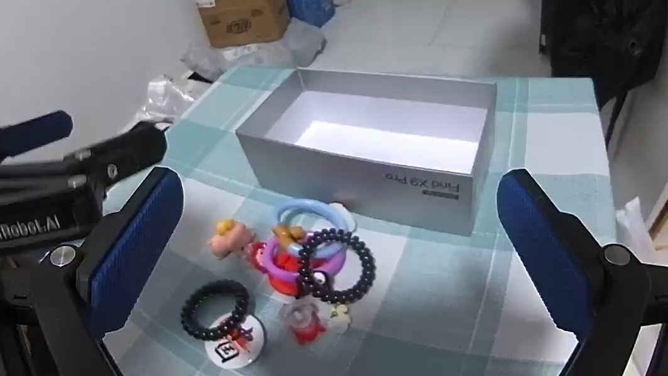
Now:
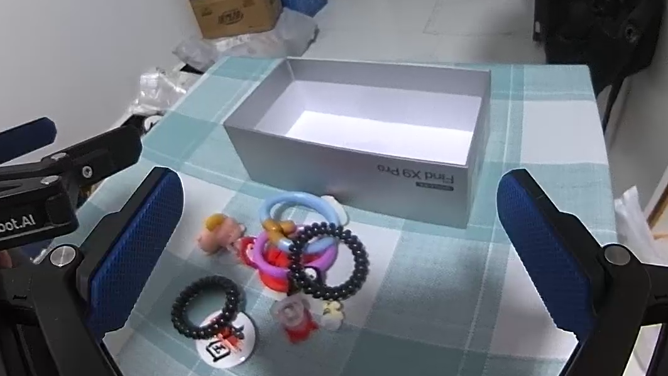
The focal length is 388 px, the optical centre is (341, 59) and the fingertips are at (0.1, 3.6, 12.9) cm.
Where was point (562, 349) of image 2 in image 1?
[562, 351]
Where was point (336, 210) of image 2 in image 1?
[344, 217]
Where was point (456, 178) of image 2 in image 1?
[461, 186]
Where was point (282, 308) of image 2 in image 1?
[291, 311]
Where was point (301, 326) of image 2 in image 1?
[309, 328]
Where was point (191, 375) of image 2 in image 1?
[199, 375]
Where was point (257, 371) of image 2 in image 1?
[265, 372]
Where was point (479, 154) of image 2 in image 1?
[484, 164]
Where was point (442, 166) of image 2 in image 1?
[448, 175]
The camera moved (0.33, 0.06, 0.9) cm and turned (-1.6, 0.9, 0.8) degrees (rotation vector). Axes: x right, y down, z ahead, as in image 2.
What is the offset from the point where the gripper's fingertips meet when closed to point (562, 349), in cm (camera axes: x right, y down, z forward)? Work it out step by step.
Same point in image 1: (562, 351)
Lens distortion: too large to triangulate
Estimated depth ≈ 14.0 cm
Right of the camera ≈ 12.0 cm
Down from the camera ≈ 15.7 cm
Offset = (right, down, depth) - fingertips = (12.0, 15.7, 14.0) - (0.1, 3.6, 12.9) = (11.9, 12.1, 1.1) cm
If I closed now, would that point be between the fingertips? no
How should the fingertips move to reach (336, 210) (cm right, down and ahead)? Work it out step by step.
Same point in image 1: (344, 217)
Lens distortion: small
Corrected for the turn = (344, 217) rotated by (1.6, -0.9, -0.8) degrees = (340, 204)
Parallax in y = 204 - 210 = -6 px, too small to triangulate
Estimated depth ≈ 25.7 cm
Right of the camera ≈ -0.4 cm
Down from the camera ≈ 10.5 cm
Offset = (right, down, depth) - fingertips = (-0.4, 10.5, 25.7) - (0.1, 3.6, 12.9) = (-0.5, 6.9, 12.8) cm
If I closed now, would that point be between the fingertips? no
